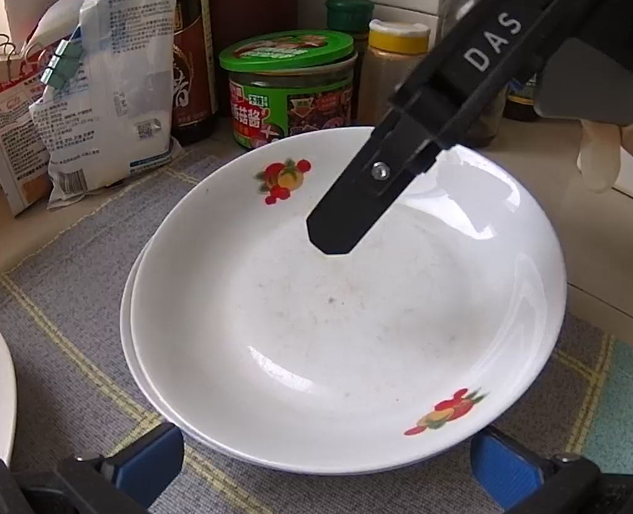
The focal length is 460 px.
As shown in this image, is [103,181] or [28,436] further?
[103,181]

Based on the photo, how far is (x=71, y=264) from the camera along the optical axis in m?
0.256

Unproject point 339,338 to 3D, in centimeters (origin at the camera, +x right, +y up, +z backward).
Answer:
(0.9, -3.1, -17.5)

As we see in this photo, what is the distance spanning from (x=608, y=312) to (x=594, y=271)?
0.037 metres

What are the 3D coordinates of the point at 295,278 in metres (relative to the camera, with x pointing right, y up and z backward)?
(-0.009, -0.009, -0.201)

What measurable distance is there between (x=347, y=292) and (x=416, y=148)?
0.280 ft

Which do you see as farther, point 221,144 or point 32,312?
point 221,144

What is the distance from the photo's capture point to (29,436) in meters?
0.168

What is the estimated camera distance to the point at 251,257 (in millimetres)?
209

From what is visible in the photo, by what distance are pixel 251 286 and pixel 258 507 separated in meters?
0.091

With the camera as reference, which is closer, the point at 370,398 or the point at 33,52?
the point at 370,398

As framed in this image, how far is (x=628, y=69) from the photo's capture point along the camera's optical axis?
12.9 cm

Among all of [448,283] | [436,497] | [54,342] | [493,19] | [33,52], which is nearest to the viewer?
[493,19]

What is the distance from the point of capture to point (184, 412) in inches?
5.27

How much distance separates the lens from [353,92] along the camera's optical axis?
0.368 m

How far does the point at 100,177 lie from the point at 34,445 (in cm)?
20.3

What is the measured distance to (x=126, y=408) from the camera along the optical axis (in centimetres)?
18.3

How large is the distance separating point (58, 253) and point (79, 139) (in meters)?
0.082

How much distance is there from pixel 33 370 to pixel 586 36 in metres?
0.277

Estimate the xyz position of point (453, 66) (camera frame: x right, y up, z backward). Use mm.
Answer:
(33, 49, -105)

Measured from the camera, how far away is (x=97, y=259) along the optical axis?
25.8cm

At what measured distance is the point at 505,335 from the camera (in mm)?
153

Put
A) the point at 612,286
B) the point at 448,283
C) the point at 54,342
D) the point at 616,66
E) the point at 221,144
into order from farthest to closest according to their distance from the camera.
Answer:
1. the point at 221,144
2. the point at 612,286
3. the point at 54,342
4. the point at 448,283
5. the point at 616,66
